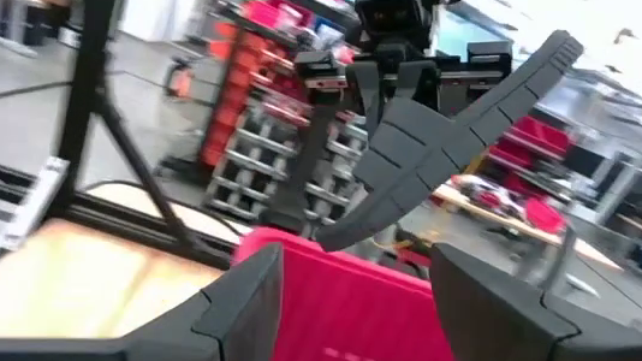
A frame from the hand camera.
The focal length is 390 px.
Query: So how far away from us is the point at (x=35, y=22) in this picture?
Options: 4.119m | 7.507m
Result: 4.119m
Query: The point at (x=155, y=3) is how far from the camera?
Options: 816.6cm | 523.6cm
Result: 523.6cm
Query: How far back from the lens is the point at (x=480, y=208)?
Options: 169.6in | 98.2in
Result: 98.2in
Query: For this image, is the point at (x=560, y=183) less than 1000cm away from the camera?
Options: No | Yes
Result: Yes
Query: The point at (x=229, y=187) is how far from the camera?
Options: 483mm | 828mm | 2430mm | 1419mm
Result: 2430mm
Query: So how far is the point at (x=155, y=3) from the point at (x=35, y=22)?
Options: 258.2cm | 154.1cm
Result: 154.1cm
